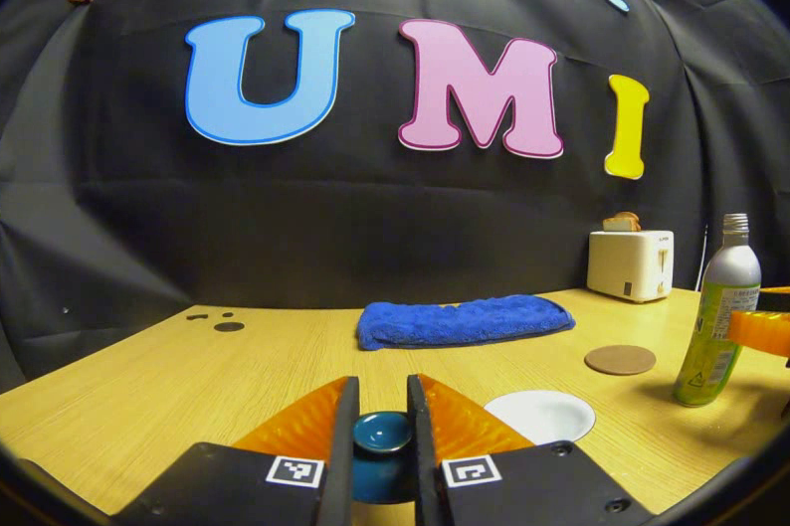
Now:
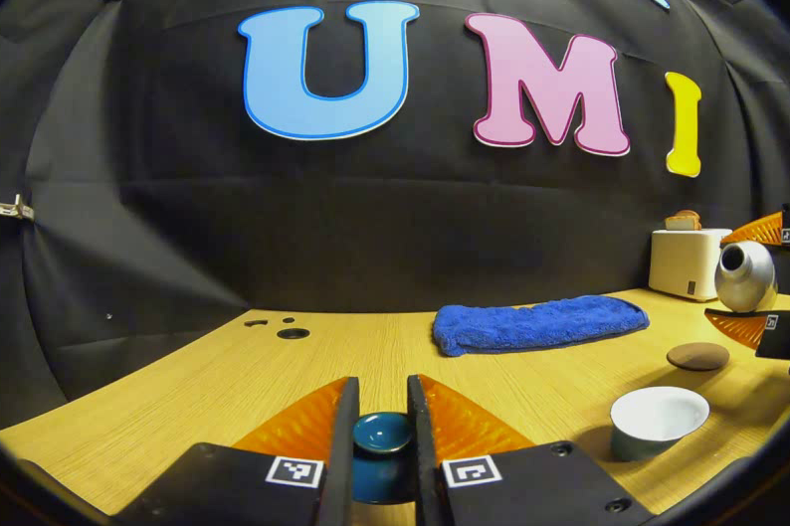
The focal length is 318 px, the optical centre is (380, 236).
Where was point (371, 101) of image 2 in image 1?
[300, 108]
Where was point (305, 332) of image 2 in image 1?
[240, 326]
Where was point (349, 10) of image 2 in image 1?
[288, 19]
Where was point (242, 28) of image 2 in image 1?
[189, 37]
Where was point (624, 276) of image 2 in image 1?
[562, 277]
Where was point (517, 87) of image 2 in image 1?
[446, 91]
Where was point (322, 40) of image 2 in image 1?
[260, 48]
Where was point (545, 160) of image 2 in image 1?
[473, 163]
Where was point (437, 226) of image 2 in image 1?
[362, 226]
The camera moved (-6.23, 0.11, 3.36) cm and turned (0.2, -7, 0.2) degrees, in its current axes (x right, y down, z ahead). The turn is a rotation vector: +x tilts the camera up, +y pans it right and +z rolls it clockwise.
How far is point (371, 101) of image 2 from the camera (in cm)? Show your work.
Same point in image 1: (300, 108)
Lens distortion: too large to triangulate
Estimated depth: about 49.9 cm
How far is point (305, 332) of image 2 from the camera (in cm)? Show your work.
Same point in image 1: (240, 326)
Lens distortion: too large to triangulate
Estimated depth: about 51.6 cm
